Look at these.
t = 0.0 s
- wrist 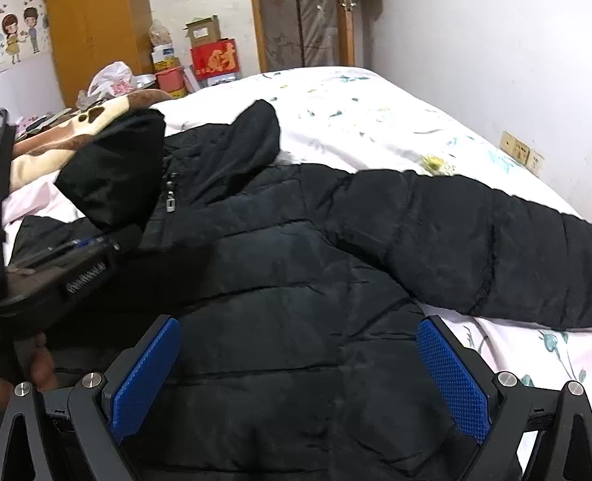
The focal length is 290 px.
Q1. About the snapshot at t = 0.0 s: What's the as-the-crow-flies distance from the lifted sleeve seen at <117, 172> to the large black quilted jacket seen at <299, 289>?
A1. approx. 17.7cm

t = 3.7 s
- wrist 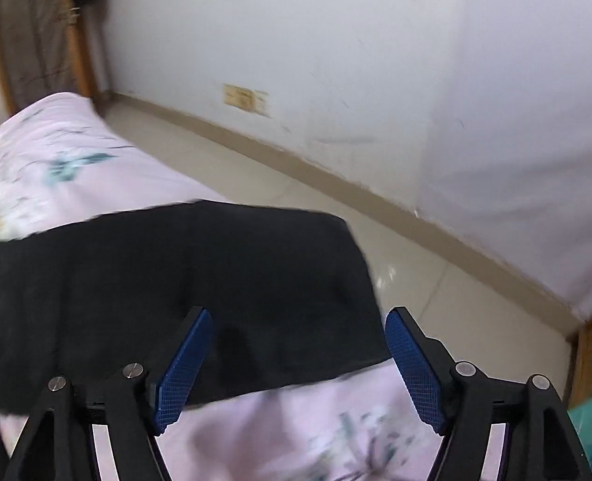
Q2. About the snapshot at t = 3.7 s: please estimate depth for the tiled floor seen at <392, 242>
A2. approx. 84.4cm

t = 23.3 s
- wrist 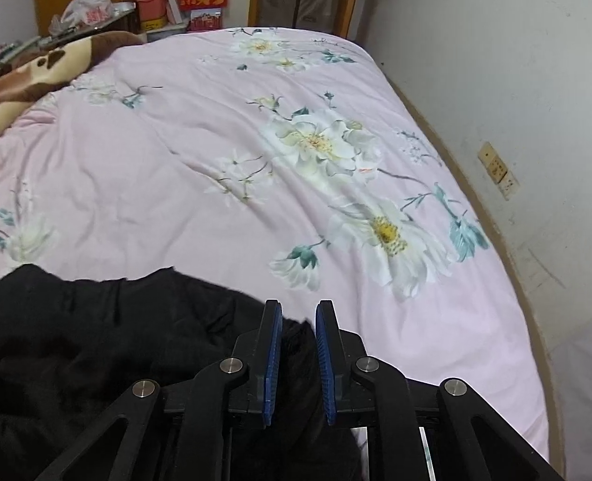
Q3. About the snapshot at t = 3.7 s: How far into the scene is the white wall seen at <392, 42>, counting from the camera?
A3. approx. 54.5cm

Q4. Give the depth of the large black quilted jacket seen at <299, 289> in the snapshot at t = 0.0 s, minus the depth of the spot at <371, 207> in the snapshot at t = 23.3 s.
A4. -11.3cm

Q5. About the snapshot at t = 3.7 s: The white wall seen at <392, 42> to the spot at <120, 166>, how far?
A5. approx. 64.9cm

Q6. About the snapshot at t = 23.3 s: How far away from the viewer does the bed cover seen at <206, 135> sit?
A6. approx. 45.5cm

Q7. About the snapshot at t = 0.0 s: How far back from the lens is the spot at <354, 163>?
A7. approx. 40.7cm

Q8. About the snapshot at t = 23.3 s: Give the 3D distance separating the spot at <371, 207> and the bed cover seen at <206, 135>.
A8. approx. 30.3cm

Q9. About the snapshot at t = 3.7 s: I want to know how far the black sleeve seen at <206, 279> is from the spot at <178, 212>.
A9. approx. 6.3cm

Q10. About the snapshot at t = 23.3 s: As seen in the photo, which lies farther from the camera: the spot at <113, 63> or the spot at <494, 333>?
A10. the spot at <113, 63>

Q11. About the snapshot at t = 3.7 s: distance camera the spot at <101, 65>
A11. approx. 179.2cm

